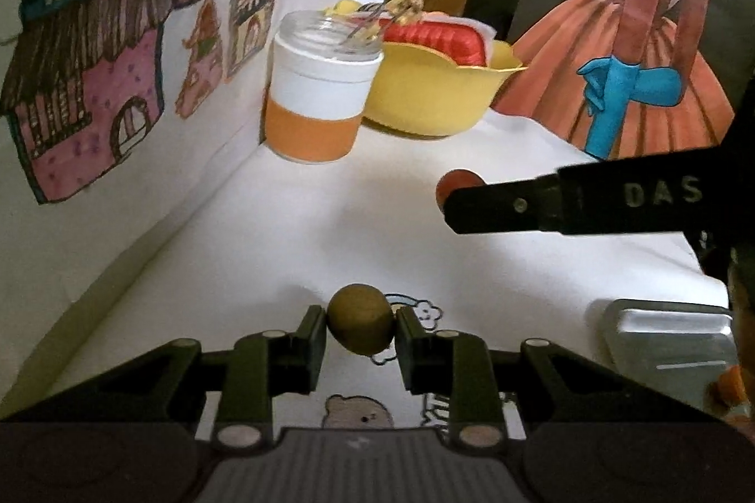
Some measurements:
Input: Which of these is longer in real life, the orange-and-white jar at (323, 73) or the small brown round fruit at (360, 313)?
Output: the orange-and-white jar
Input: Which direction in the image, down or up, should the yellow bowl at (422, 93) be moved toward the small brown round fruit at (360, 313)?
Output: down
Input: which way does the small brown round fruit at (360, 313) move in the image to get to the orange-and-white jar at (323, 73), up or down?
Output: up
